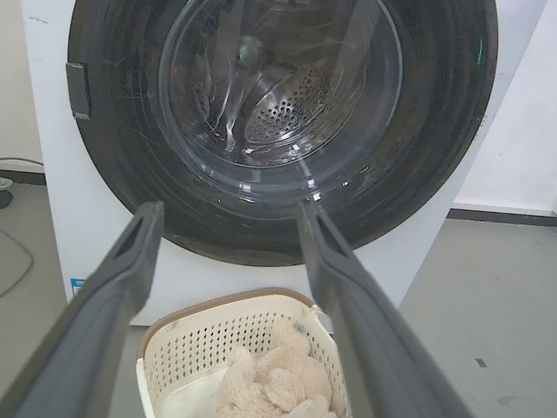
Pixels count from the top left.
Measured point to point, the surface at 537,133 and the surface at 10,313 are 153.2 centimeters apart.
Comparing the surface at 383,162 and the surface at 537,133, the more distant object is the surface at 537,133.
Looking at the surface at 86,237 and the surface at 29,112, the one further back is the surface at 29,112.
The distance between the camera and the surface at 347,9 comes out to 41.0 centimeters.
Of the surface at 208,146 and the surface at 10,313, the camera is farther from the surface at 10,313.
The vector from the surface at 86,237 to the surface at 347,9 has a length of 49.1 centimeters.
